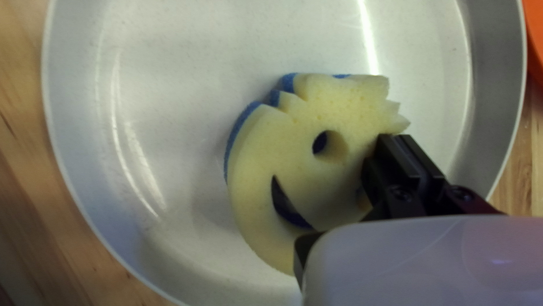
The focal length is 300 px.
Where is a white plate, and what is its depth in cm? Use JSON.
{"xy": [170, 114], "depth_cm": 15.7}
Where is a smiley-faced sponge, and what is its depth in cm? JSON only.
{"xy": [266, 153], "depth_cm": 13.8}
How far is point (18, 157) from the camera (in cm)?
15.0
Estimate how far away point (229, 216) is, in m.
0.180
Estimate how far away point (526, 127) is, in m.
0.217
